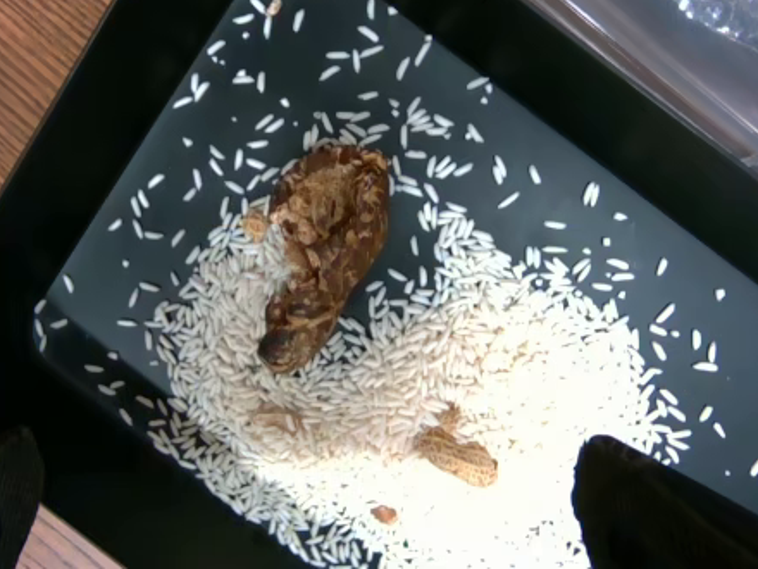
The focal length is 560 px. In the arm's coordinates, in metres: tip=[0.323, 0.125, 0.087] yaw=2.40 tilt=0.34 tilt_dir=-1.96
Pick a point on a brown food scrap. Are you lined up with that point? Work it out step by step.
Brown food scrap: at (329, 212)
Going straight down, the gripper lands at: (339, 328)
Gap right in the image ≈ -0.001 m
Gap up in the image ≈ 0.038 m
Image right, in the arm's axes = (cos(yaw), sin(yaw)) = (cos(2.40), sin(2.40)) = (-0.737, 0.675)
Image up, in the arm's axes = (-sin(yaw), cos(yaw)) = (-0.675, -0.737)
Move = gap right × image right + gap up × image up = -0.001 × (-0.737, 0.675) + 0.038 × (-0.675, -0.737) = (-0.025, -0.029) m
New position = tip + move = (0.323, 0.125) + (-0.025, -0.029) = (0.298, 0.096) m
Distance to move = √((-0.025)² + (-0.029)²) = 0.038 m
Lined up (within 0.02 m)? 0.038 ≥ 0.02, so no
